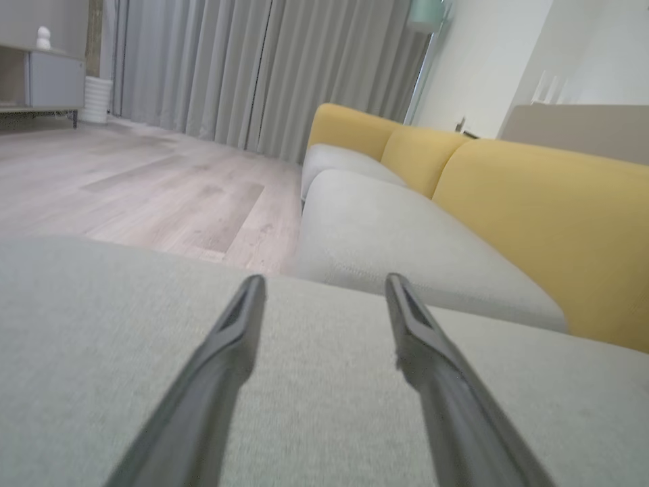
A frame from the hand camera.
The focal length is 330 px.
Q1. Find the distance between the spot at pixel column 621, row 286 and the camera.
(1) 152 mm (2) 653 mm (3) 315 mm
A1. 2

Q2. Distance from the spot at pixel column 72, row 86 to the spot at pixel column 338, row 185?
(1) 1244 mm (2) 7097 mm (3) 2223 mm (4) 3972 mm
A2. 3

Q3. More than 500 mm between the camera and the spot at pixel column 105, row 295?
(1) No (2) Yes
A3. 1

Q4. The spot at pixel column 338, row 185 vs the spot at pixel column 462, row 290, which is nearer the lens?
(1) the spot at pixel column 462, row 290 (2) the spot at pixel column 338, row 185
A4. 1

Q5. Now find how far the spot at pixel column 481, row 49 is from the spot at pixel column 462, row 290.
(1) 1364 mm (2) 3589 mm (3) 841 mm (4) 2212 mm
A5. 4

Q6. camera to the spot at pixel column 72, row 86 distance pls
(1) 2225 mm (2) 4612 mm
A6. 1

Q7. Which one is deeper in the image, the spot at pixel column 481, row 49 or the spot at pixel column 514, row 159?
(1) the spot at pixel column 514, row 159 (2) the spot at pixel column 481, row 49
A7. 2

